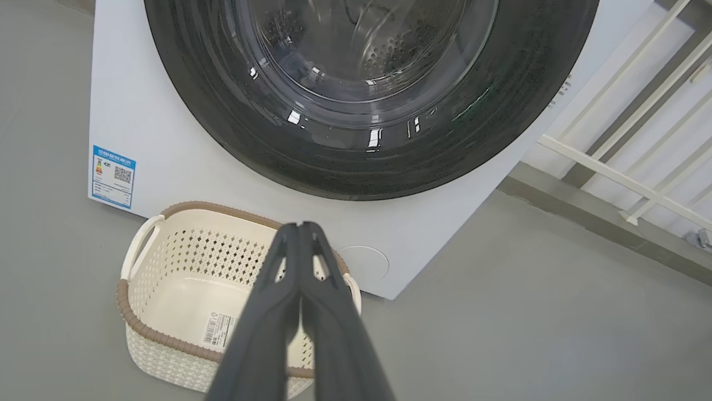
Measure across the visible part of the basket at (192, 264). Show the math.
True size: about 22.3 cm
Endpoints: (145, 371), (218, 205)
Size in the image = sqrt((218 - 145)^2 + (371 - 205)^2) = 181 px
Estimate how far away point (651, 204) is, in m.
1.344
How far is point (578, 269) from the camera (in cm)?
108.0
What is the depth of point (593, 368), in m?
0.752
